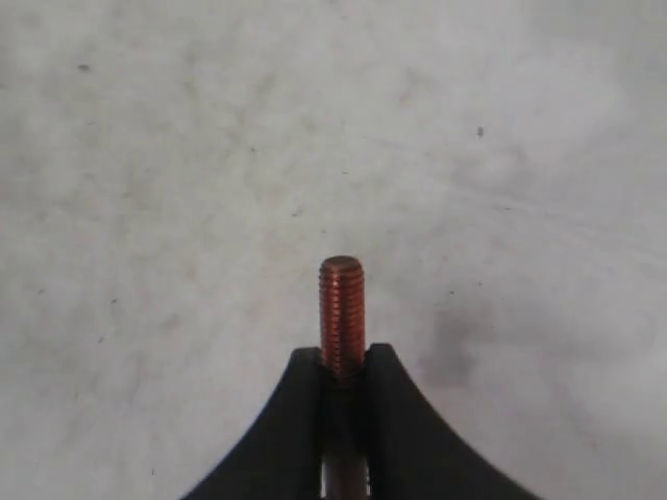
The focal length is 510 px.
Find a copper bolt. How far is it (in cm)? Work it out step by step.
Location: (341, 273)
Endpoints: (342, 256), (342, 386)
Size in the image = 386 - 256 = 130 px
True size ≈ 2.6 cm
Distance = focal length · true size / size in the image = 510 · 2.6 / 130 = 10.2 cm
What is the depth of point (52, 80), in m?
0.171
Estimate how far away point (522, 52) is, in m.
0.154
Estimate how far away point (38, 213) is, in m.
0.177
